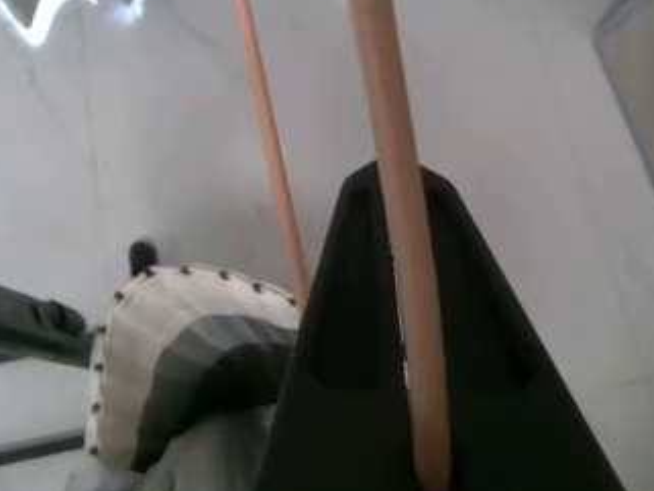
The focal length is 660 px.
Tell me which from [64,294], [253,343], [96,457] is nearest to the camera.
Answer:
[96,457]

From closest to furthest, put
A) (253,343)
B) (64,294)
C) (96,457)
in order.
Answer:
(96,457) < (253,343) < (64,294)

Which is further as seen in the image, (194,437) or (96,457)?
(194,437)

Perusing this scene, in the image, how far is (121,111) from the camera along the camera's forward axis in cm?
110.2

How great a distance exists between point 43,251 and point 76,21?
0.412 m

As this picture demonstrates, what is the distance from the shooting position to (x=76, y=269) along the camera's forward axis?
1038 millimetres

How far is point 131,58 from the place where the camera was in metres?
1.124

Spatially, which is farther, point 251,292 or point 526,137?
point 526,137

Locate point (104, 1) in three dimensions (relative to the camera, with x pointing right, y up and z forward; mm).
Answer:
(-391, 431, 1136)

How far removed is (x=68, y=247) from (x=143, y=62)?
1.120 ft

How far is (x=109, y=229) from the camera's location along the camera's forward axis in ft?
3.464

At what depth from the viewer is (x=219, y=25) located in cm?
115.0

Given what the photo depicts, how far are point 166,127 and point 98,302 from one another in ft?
1.005

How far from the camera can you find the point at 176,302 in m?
0.674

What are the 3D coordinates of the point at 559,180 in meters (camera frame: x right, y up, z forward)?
(0.403, 0.114, 1.129)

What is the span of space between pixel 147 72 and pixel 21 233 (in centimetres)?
33.7

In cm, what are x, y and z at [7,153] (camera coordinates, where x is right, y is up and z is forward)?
(-52.2, 15.0, 107.2)

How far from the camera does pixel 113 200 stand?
106.6 centimetres

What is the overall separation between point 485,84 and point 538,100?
100mm

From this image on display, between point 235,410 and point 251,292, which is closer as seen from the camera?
point 251,292

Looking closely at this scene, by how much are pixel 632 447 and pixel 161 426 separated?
0.743 meters

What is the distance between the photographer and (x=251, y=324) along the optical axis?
2.476 ft

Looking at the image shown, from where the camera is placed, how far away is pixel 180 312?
0.702m
